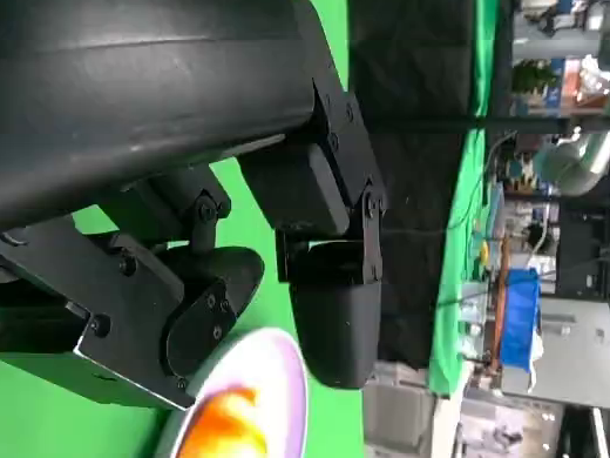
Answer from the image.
### Is there a plate in this image? (yes/no)
Yes.

